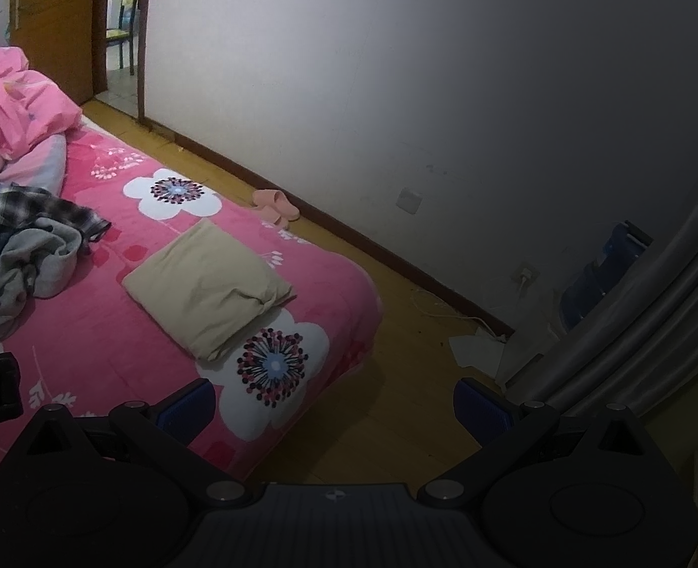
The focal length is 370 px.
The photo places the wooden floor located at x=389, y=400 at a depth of 1130mm.
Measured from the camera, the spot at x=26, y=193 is 490mm away.
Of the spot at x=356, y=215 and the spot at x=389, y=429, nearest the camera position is the spot at x=389, y=429.
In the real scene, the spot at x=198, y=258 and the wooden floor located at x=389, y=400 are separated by 758mm, point to point.
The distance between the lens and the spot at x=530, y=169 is 1036mm.
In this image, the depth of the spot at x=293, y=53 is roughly 1212mm.
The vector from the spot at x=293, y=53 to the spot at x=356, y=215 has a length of 709mm.
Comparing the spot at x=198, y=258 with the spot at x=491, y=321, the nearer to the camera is the spot at x=198, y=258.
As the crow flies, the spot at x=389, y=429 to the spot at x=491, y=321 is 635mm.
